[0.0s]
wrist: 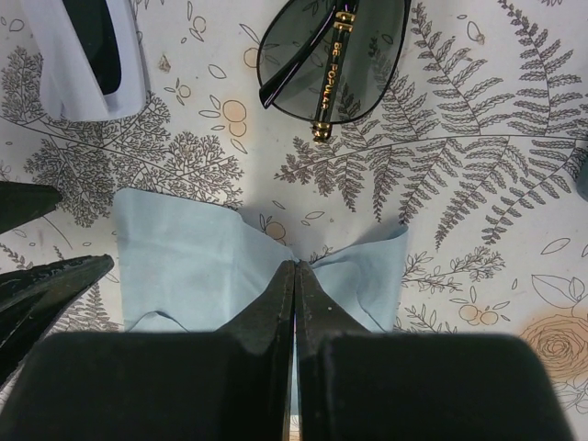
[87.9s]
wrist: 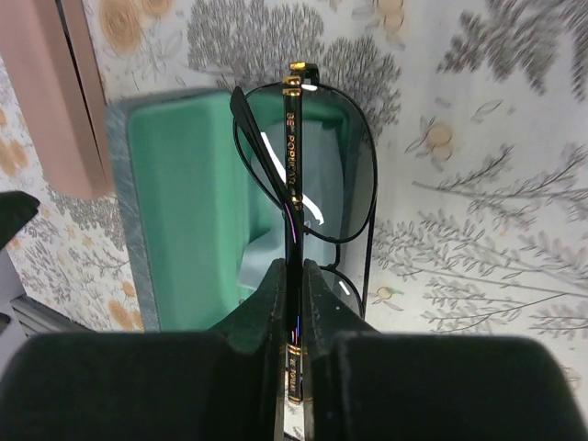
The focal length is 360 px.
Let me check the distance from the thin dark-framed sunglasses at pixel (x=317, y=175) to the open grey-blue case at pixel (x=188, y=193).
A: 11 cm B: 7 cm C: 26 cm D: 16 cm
B
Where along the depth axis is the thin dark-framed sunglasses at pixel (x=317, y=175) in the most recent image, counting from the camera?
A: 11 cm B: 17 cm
B
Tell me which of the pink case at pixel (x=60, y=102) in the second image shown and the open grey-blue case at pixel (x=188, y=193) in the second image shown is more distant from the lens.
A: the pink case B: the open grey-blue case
A
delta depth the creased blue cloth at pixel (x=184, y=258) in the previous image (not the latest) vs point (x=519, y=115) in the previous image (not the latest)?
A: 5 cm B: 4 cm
A
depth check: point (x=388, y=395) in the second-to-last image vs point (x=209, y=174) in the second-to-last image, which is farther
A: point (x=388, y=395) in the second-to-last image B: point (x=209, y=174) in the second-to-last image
B
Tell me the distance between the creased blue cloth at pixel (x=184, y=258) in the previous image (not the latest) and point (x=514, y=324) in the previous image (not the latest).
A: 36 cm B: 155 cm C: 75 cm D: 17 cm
D
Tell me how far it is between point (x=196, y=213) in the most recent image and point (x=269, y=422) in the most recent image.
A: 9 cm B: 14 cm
B
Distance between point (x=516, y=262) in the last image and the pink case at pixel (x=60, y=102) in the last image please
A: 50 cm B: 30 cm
B
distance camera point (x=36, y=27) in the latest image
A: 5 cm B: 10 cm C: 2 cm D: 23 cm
D
